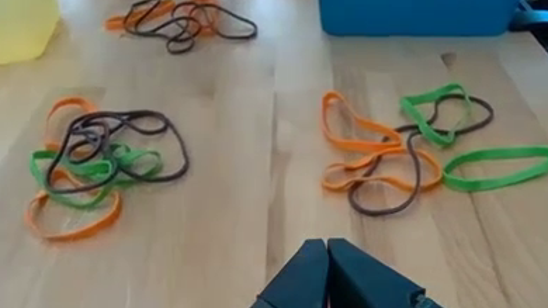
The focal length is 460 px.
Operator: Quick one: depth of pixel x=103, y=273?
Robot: ~23.9 cm
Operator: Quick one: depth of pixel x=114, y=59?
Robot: ~42.1 cm
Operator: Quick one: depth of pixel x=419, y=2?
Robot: ~39.9 cm
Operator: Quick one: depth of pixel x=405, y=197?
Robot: ~26.9 cm
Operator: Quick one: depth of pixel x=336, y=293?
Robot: ~8.5 cm
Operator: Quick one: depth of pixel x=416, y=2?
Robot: ~39.9 cm
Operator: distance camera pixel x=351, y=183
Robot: ~27.9 cm
